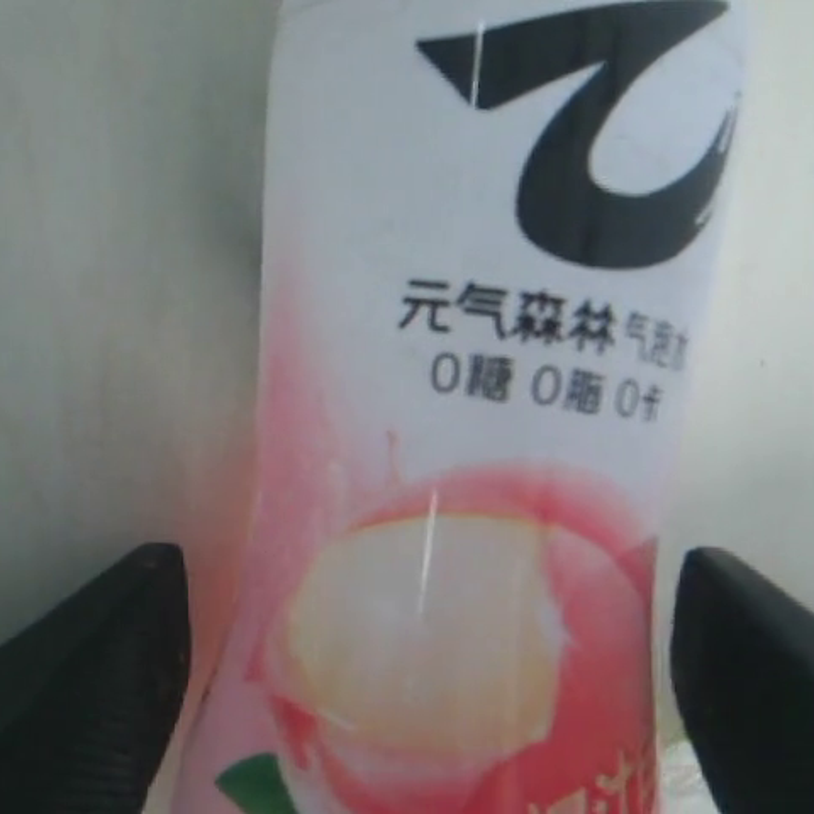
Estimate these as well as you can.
Operator: State the distance between the gripper fingertips and the bottle. Answer in a sentence.
Robot: That's about 6.2 cm.
